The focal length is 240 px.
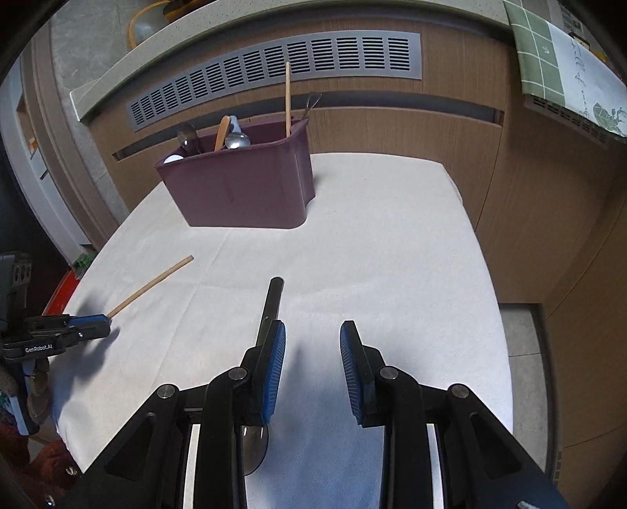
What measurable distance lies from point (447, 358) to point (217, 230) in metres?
0.285

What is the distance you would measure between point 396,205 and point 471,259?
0.365 feet

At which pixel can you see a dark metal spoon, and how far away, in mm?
[270,309], 195 mm

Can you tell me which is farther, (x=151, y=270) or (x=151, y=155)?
(x=151, y=155)

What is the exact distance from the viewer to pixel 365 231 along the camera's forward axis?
248 mm

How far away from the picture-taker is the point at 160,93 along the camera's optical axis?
31.6 cm

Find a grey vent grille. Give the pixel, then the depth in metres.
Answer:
(274,63), 0.273 metres

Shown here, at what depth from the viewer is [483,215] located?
38.8cm

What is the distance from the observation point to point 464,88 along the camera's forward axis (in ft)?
0.776

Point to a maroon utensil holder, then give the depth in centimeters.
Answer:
[243,188], 23.7 centimeters

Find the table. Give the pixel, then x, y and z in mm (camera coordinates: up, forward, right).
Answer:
[412,235], at (32, 236, 104)

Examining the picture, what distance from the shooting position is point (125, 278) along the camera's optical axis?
0.849ft

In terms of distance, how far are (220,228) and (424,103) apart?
1.179ft

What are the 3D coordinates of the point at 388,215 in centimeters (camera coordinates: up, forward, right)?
(5.8, 26.2, 8.6)

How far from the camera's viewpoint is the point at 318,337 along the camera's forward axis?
0.179 m

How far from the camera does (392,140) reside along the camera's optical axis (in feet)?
1.121

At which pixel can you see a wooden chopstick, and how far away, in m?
[151, 284], 0.243 m

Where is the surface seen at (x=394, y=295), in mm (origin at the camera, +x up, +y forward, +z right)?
(-25, 193, 68)

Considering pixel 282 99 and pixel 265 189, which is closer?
pixel 265 189

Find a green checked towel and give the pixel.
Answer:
[557,59]

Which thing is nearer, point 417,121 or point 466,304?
point 466,304

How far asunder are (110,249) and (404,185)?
0.494 meters

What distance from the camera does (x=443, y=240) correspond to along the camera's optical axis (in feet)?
0.737
